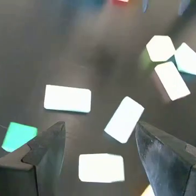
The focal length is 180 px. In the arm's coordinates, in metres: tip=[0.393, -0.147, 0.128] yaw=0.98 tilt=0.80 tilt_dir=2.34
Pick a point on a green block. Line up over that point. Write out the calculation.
Green block: pixel (19, 136)
Going straight down, the gripper lands at: (73, 155)
Gap right in the picture ≈ -0.065 m
Gap up in the picture ≈ 0.014 m
Picture right, in the arm's axes = (cos(yaw), sin(yaw)) = (cos(0.98), sin(0.98)) = (0.557, 0.830)
Picture up, in the arm's axes = (-sin(yaw), cos(yaw)) = (-0.830, 0.557)
Move = gap right × picture right + gap up × picture up = -0.065 × (0.557, 0.830) + 0.014 × (-0.830, 0.557) = (-0.048, -0.046) m
New position = tip + move = (0.393, -0.147) + (-0.048, -0.046) = (0.345, -0.193) m
Length of the move = √((-0.048)² + (-0.046)²) = 0.066 m
Lined up already (within 0.02 m)? 0.066 ≥ 0.02, so no
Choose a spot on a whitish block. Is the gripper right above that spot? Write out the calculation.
Whitish block: pixel (101, 167)
Going straight down, the gripper lands at: (73, 155)
Gap right in the picture ≈ 0.035 m
Gap up in the picture ≈ -0.015 m
Picture right, in the arm's axes = (cos(yaw), sin(yaw)) = (cos(0.98), sin(0.98)) = (0.557, 0.830)
Picture up, in the arm's axes = (-sin(yaw), cos(yaw)) = (-0.830, 0.557)
Move = gap right × picture right + gap up × picture up = 0.035 × (0.557, 0.830) + (-0.015) × (-0.830, 0.557) = (0.032, 0.021) m
New position = tip + move = (0.393, -0.147) + (0.032, 0.021) = (0.425, -0.126) m
Length of the move = √(0.032² + 0.021²) = 0.038 m
Lined up (within 0.02 m)? 0.038 ≥ 0.02, so no
